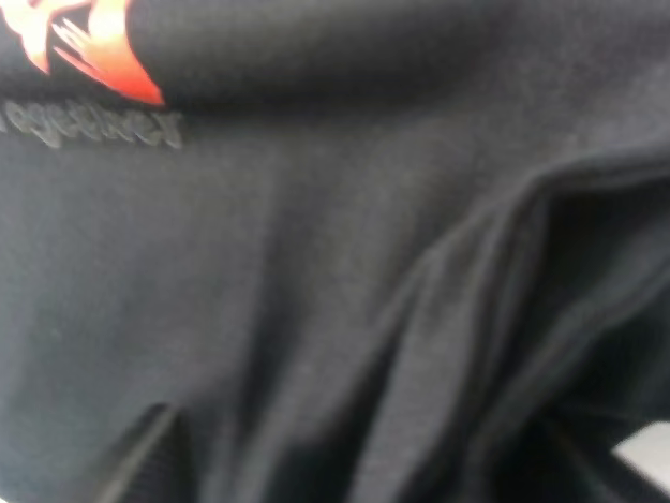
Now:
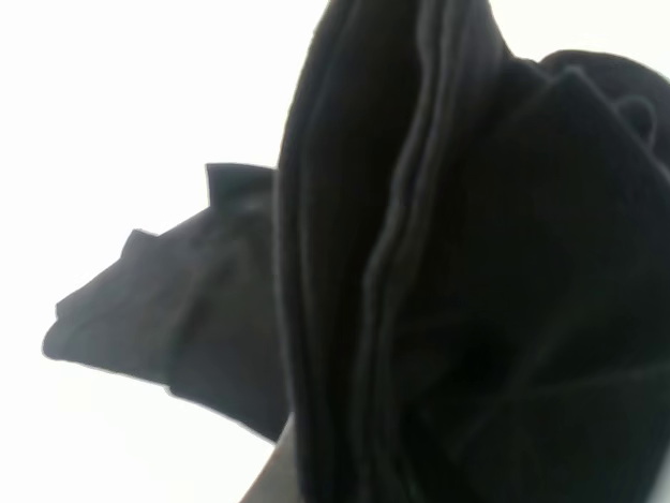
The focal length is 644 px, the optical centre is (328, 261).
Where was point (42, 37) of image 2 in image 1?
out of view
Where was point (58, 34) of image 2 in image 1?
out of view
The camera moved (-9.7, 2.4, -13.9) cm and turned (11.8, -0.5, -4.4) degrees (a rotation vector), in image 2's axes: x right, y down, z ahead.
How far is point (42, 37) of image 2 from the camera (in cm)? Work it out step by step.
In image 1: out of view, so can't triangulate
Estimated depth ≈ 47.6 cm
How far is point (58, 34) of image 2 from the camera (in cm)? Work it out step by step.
In image 1: out of view, so can't triangulate
Estimated depth ≈ 46.7 cm
